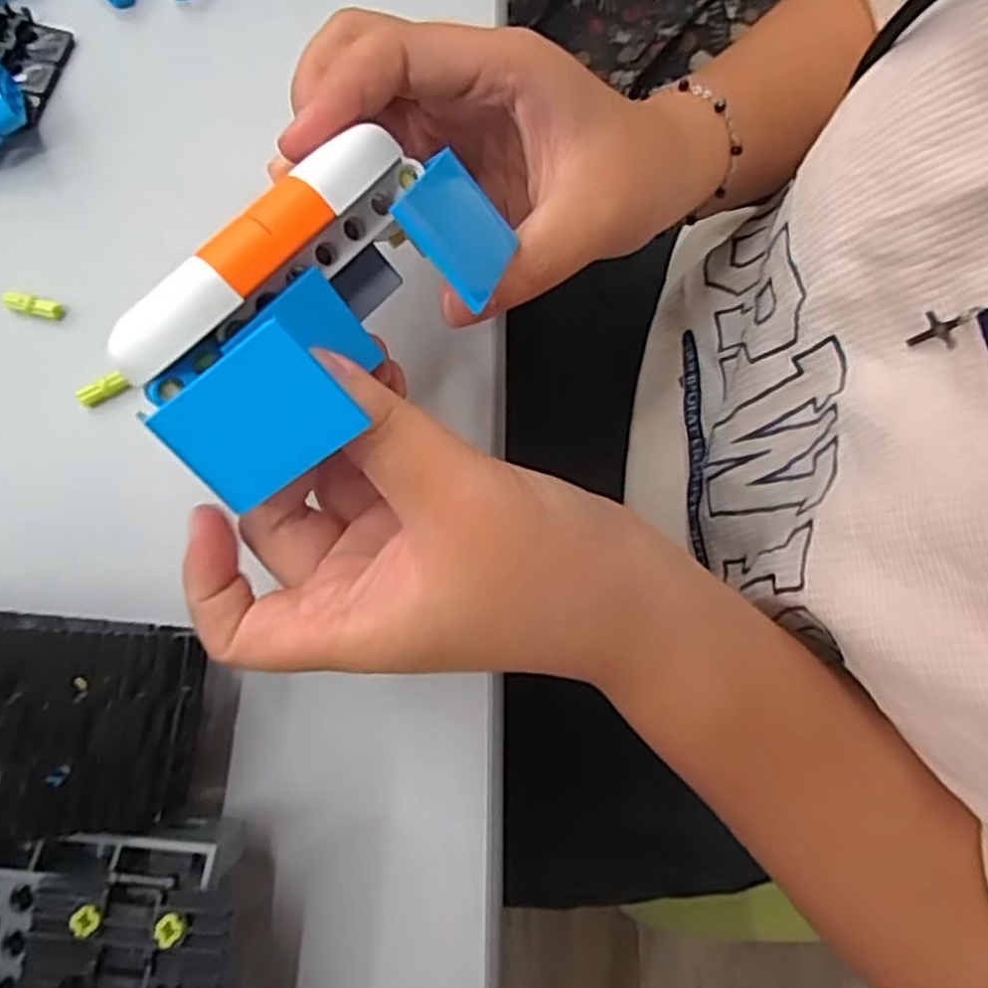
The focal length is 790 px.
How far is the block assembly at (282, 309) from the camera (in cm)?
18.9
